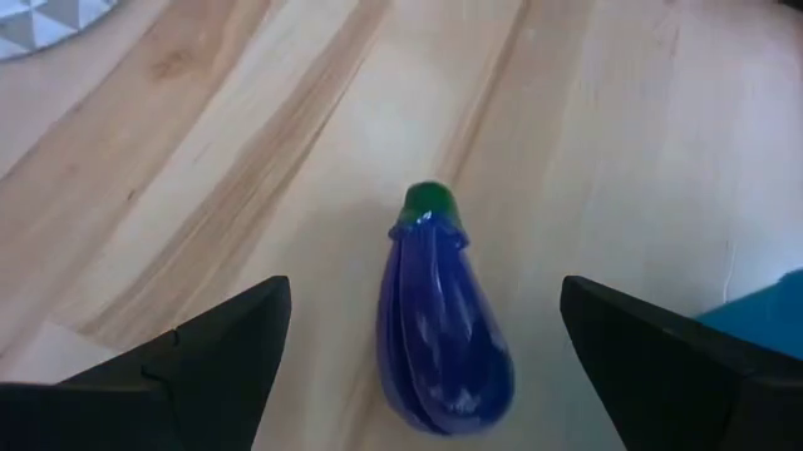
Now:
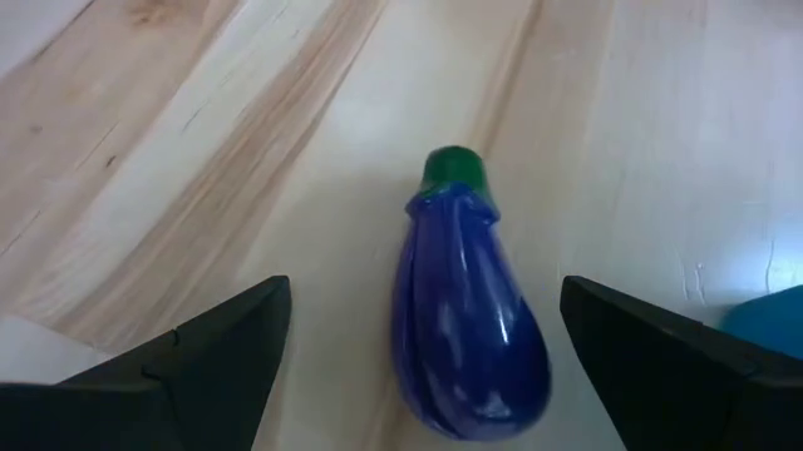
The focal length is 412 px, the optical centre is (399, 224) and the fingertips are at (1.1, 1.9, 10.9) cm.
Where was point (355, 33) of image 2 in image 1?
[343, 73]
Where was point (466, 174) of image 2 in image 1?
[440, 205]
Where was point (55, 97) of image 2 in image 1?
[90, 142]
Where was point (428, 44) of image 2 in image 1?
[409, 80]
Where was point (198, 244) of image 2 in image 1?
[200, 263]
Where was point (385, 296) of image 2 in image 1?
[373, 309]
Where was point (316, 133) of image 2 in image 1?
[305, 163]
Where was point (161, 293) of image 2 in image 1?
[167, 305]
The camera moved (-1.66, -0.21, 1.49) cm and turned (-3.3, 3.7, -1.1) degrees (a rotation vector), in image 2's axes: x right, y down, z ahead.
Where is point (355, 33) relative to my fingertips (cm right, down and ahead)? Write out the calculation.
In image 1: (343, 73)
Lens distortion: small
Corrected for the turn = (343, 73) rotated by (3.3, -3.7, 1.1) degrees = (317, 42)
Parallax in x = 317 - 355 = -38 px
Pixels from centre = 317 - 399 = -82 px
Depth = (focal length * move right - pixels from centre * move ahead) / parallax = (412 * (-1.66) - (-82) * 1.49) / (-38) = (-683.92 - (-122.18)) / (-38) = -561.74 / (-38) = 14.8 cm
Right of the camera = (x - centre x) * depth / focal length = (355 - 399) * 14.8 / 412 = -1.6 cm
Down from the camera = (y - centre y) * depth / focal length = (33 - 224) * 14.8 / 412 = -6.9 cm
From the fingertips = (right, down, depth) - fingertips = (-1.6, -6.9, 14.8) - (1.1, 1.9, 10.9) = (-2.7, -8.8, 3.9) cm
Between the fingers? no
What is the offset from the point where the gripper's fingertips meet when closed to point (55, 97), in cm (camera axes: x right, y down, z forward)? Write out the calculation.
In image 1: (90, 142)
Lens distortion: small, but the shift is too small to rely on once the turn is undone
Estimated depth ~ 11.8 cm
Right of the camera ~ -10.0 cm
Down from the camera ~ -3.7 cm
From the fingertips = (right, down, depth) - fingertips = (-10.0, -3.7, 11.8) - (1.1, 1.9, 10.9) = (-11.1, -5.6, 0.9) cm
Between the fingers? no
